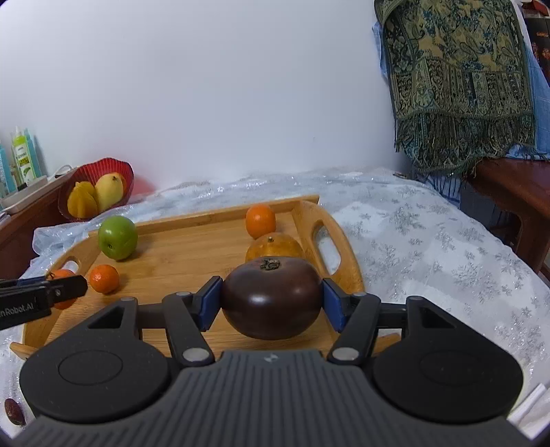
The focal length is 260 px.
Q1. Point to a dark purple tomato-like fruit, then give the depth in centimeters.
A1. (272, 303), 11.4 centimeters

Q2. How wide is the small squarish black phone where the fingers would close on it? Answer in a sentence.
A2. I can't see the small squarish black phone here.

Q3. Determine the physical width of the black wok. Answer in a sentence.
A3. I don't see any black wok in this image.

